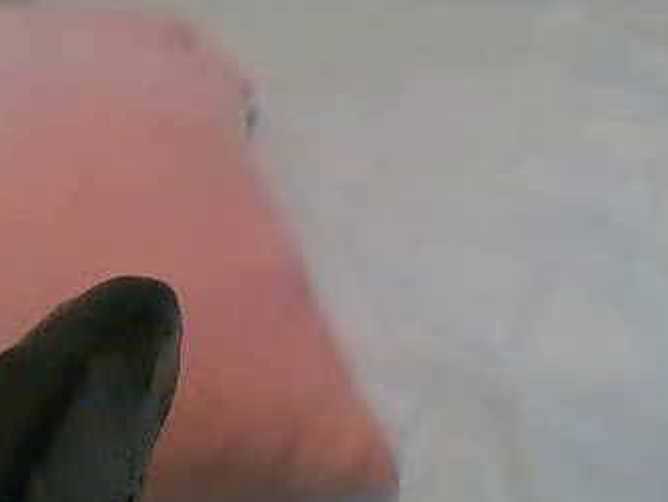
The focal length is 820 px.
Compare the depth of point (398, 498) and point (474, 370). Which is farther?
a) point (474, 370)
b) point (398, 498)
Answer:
a
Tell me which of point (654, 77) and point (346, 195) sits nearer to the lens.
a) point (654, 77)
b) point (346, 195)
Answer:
b
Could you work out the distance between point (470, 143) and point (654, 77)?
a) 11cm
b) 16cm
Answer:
b
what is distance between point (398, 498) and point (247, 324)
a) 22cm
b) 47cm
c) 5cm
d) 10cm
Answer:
d
